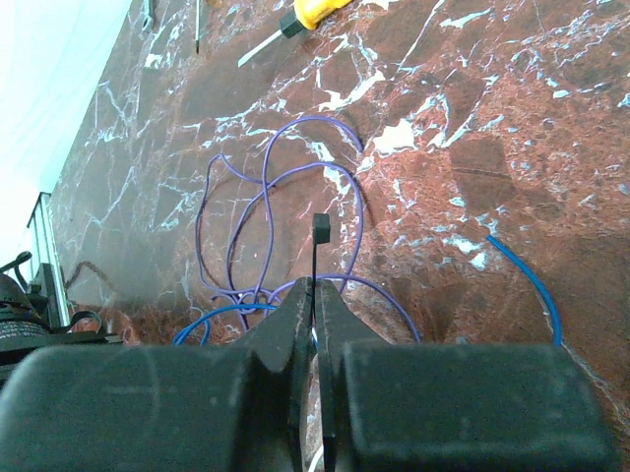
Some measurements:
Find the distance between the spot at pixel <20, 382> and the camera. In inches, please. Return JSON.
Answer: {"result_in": 1.4}
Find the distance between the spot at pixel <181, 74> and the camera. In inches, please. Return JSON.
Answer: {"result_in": 14.4}
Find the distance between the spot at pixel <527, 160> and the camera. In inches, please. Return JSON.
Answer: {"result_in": 5.3}
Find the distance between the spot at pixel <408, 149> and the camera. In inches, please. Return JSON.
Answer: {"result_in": 6.6}
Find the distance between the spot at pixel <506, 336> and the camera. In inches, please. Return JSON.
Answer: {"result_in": 4.9}
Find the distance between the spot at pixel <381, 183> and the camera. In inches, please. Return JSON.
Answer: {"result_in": 6.9}
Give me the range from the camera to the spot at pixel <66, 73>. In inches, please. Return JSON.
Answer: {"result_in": 23.7}
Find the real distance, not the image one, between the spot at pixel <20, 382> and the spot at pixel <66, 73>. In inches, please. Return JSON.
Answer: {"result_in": 28.8}
